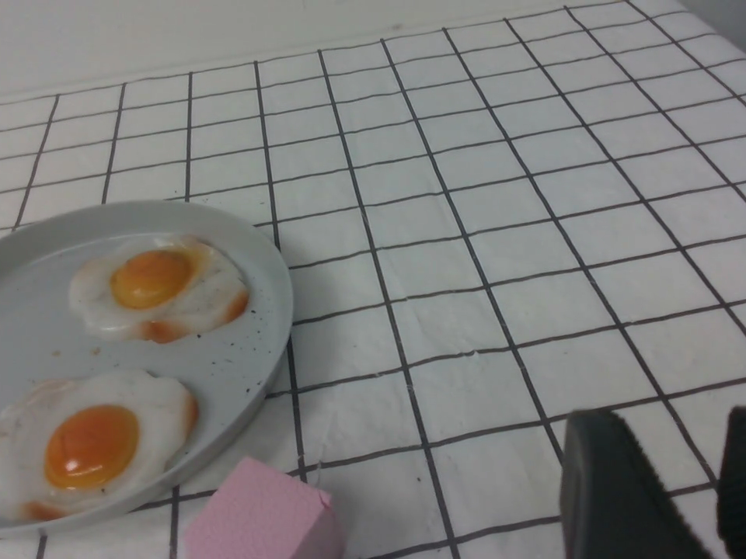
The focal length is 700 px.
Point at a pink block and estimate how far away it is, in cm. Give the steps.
Pixel: (262, 516)
Endpoints: (203, 508), (334, 508)
Size in the image = 334 - 203 = 131 px
True size ≈ 4.1 cm
Distance from the camera = focal length × true size / size in the image = 700 × 4.1 / 131 = 21.9 cm
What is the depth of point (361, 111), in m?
0.463
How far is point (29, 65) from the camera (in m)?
0.514
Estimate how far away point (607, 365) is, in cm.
29.2
